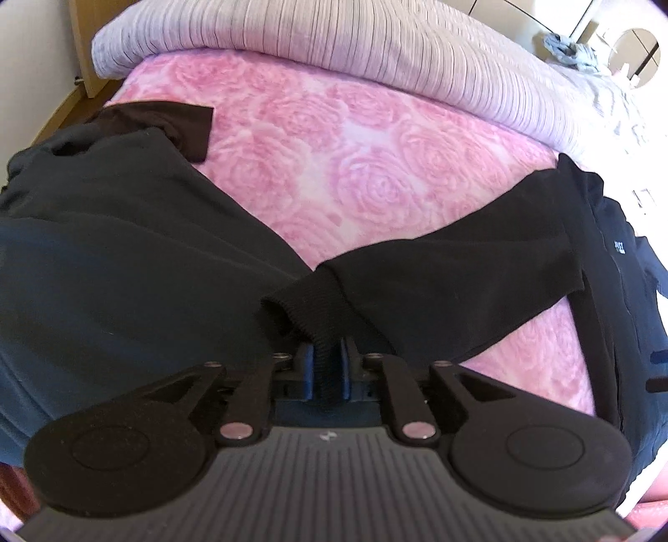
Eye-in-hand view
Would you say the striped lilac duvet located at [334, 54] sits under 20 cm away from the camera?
Nope.

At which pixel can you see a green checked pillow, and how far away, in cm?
There isn't a green checked pillow in this view.

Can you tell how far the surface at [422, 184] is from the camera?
That's 38.0 cm.

